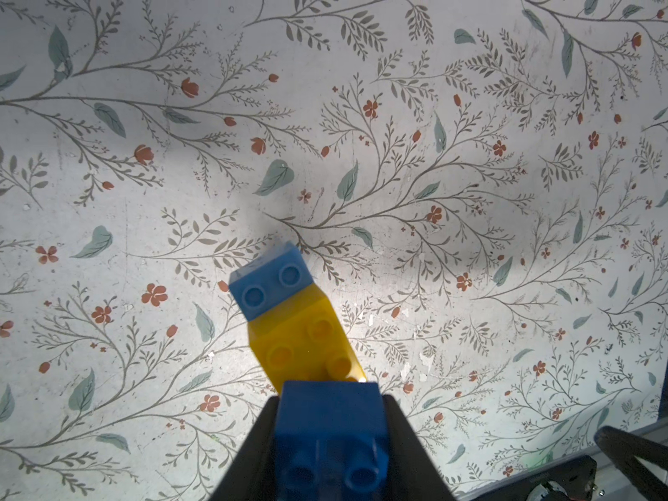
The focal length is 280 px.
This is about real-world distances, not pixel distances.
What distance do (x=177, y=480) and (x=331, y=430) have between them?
24.6cm

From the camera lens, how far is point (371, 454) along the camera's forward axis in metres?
0.07

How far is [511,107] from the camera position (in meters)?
0.27

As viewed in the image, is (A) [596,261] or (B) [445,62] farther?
(A) [596,261]

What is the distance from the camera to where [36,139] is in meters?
0.17

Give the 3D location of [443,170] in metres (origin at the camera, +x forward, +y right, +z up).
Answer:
(0.261, 0.100, 0.069)

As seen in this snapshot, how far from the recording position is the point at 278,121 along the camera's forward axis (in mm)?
212

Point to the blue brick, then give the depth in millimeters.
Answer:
(331,415), 77 millimeters

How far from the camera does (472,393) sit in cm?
31.7

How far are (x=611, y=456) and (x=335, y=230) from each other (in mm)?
216

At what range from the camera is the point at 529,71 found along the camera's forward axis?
0.896 feet

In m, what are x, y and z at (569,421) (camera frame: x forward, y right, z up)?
(0.377, 0.310, -0.211)

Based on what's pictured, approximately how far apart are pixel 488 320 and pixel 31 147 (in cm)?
40.3

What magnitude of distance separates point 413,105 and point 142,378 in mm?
301

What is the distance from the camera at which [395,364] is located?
279 mm

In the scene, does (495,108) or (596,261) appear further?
(596,261)

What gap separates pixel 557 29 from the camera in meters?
0.28

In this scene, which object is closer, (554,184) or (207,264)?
(207,264)
